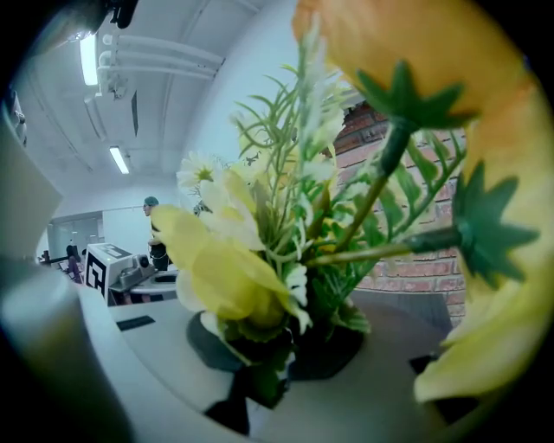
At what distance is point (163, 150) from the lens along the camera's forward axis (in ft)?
7.79

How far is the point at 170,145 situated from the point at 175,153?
339 millimetres

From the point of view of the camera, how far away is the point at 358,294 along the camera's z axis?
0.41 meters

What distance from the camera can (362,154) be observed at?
1.265 ft

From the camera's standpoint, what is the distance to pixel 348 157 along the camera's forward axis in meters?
0.42

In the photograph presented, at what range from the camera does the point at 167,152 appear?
2493 millimetres

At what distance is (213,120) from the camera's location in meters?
0.94

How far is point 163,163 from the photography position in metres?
2.83

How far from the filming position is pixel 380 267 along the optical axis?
15.05 inches

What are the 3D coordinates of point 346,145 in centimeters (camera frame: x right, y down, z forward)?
(25.8, -27.1, 41.7)

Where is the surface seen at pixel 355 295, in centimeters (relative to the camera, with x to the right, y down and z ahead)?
(29.4, 29.1, 40.8)

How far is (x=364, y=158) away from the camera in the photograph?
0.38m

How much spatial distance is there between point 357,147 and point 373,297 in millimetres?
542

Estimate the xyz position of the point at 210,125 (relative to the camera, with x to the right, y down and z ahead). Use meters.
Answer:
(-0.621, -0.873, 0.987)
